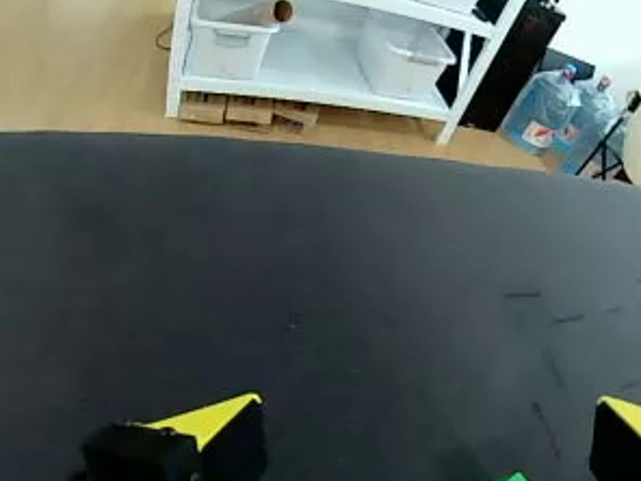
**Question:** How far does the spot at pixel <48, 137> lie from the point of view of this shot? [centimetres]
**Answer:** The depth is 36.6 cm.

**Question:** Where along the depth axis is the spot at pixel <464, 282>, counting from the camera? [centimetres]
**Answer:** Its depth is about 38.1 cm.

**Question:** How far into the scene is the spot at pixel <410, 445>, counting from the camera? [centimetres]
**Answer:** The spot at pixel <410, 445> sits about 27.4 cm away.

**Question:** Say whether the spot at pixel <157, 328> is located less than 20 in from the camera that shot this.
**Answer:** yep

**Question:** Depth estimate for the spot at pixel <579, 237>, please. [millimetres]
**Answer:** The spot at pixel <579, 237> sits about 472 mm away.

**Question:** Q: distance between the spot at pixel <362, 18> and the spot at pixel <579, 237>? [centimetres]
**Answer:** They're about 165.0 cm apart.

